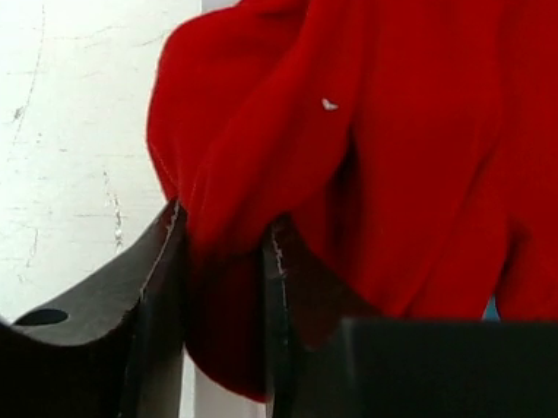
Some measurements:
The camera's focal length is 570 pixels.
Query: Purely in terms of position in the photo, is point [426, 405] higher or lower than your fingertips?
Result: Lower
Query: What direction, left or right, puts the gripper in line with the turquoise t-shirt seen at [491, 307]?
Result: right
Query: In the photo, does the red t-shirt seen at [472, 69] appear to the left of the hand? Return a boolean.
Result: False
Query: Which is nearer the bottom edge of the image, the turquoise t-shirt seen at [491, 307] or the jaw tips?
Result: The turquoise t-shirt seen at [491, 307]
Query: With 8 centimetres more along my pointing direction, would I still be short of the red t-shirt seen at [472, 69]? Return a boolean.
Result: False
